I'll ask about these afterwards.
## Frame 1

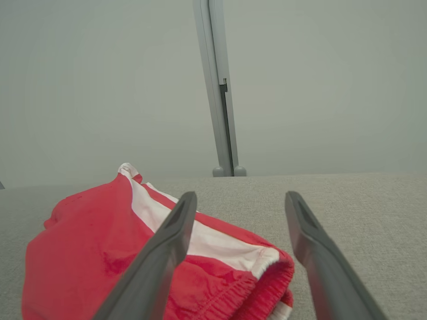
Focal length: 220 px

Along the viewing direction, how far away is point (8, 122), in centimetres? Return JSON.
{"result_cm": 84}

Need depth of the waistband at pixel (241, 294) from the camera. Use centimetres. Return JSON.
{"result_cm": 12}

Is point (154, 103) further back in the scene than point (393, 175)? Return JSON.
{"result": true}

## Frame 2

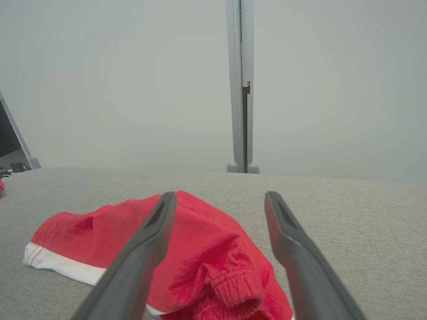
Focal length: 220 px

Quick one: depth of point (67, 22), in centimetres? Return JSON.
{"result_cm": 73}

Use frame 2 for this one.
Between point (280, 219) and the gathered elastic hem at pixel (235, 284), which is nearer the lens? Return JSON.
{"result": "point (280, 219)"}

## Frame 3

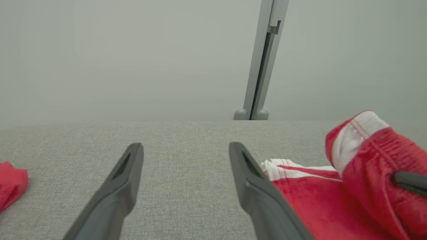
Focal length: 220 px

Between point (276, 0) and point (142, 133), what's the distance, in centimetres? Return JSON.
{"result_cm": 51}

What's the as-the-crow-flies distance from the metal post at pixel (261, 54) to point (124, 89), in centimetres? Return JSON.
{"result_cm": 43}

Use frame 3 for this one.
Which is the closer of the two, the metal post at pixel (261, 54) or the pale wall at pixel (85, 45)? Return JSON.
{"result": "pale wall"}

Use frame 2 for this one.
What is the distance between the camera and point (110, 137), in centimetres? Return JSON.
{"result_cm": 88}

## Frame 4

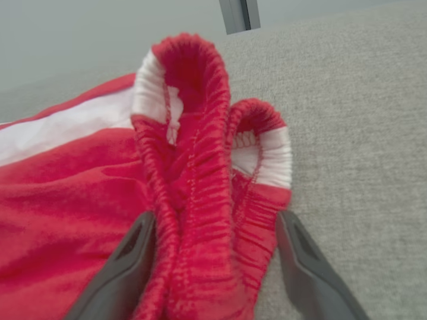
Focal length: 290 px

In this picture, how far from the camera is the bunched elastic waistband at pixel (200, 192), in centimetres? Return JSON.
{"result_cm": 9}

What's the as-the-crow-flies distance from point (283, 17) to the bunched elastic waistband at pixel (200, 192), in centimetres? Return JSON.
{"result_cm": 56}

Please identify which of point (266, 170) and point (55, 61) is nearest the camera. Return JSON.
{"result": "point (266, 170)"}

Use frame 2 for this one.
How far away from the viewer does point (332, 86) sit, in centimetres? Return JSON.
{"result_cm": 61}

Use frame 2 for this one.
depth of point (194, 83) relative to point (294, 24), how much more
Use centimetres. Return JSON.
{"result_cm": 13}

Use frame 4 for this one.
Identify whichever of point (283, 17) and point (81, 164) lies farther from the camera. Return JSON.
{"result": "point (283, 17)"}

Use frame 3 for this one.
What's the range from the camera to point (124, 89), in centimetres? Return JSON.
{"result_cm": 64}

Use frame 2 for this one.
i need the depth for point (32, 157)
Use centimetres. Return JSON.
{"result_cm": 105}

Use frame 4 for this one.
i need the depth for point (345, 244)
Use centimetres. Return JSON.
{"result_cm": 9}

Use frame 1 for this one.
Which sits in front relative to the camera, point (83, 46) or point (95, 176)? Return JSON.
{"result": "point (83, 46)"}

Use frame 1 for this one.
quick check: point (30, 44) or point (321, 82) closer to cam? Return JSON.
{"result": "point (321, 82)"}

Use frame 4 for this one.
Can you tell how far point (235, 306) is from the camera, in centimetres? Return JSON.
{"result_cm": 7}

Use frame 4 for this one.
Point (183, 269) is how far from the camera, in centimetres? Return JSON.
{"result_cm": 8}

